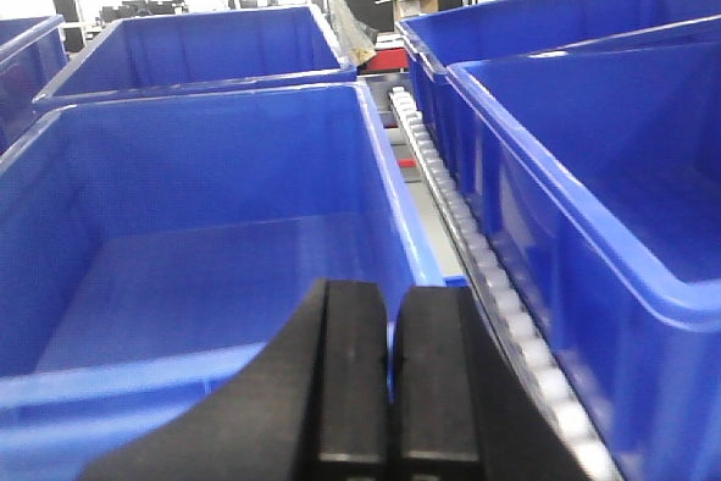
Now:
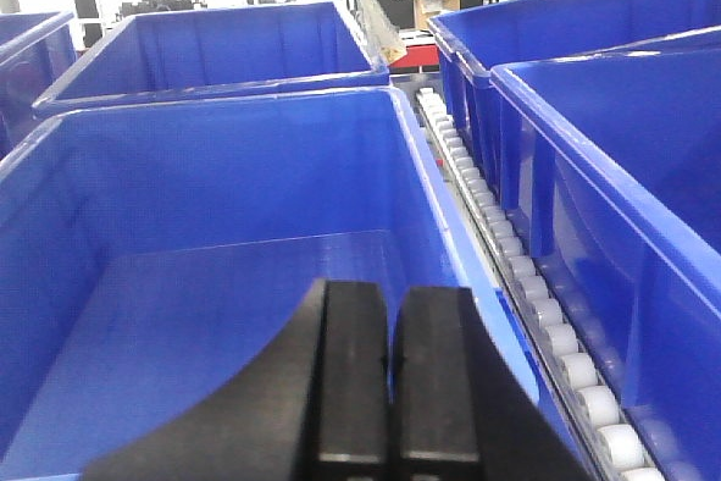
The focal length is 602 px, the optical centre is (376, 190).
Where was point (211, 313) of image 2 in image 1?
[197, 286]
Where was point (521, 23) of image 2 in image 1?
[484, 26]
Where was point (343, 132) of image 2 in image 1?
[315, 124]
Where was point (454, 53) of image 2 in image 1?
[418, 53]
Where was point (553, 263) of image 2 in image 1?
[502, 239]
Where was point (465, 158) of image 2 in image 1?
[431, 150]
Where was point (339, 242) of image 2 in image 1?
[314, 224]
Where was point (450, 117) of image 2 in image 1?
[419, 114]
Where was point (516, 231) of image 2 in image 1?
[473, 213]
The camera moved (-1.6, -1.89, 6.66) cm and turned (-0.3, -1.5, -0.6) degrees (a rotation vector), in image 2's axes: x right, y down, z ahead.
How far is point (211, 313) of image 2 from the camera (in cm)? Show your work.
Match in image 1: (197, 286)
Lens distortion: small
Corrected for the turn = (197, 286) rotated by (0.3, 1.5, 0.6) degrees = (213, 280)
Disparity in y = 280 − 313 = -33 px
Pixels from centre = 280 − 190 = 90 px
Depth = (focal length × move down − pixels from centre × move ahead) ÷ disparity = (602 × (-1.89) − 90 × 6.66) ÷ (-33) = (-1137.78 − 599.4) ÷ (-33) = -1737.18 ÷ (-33) = 52.6 cm
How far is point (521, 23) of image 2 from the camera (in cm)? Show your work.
Match in image 1: (484, 26)
Lens distortion: small
Corrected for the turn = (484, 26) rotated by (0.3, 1.5, 0.6) degrees = (502, 23)
Disparity in x = 502 − 521 = -19 px
Pixels from centre = 502 − 376 = 126 px
Depth = (focal length × move right − pixels from centre × move ahead) ÷ disparity = (602 × (-1.6) − 126 × 6.66) ÷ (-19) = (-963.2 − 839.16) ÷ (-19) = -1802.36 ÷ (-19) = 94.9 cm
